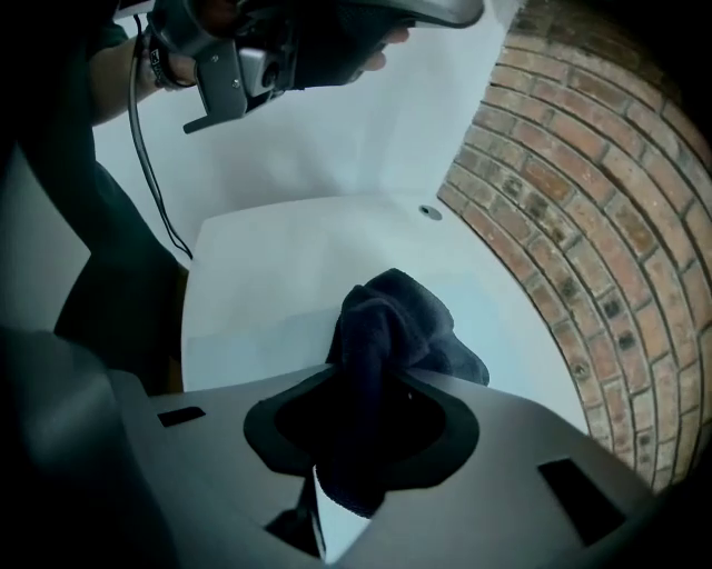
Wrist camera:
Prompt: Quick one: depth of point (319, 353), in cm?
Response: 17.4 centimeters.

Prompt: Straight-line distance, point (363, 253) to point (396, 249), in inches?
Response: Close to 2.5 inches.

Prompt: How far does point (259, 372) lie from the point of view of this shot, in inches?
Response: Somewhere near 5.9 inches.

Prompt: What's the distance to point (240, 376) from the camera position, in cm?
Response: 14.4 centimeters or so.

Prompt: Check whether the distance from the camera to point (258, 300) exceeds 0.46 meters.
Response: no

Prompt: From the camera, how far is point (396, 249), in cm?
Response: It's about 29.2 centimeters away.

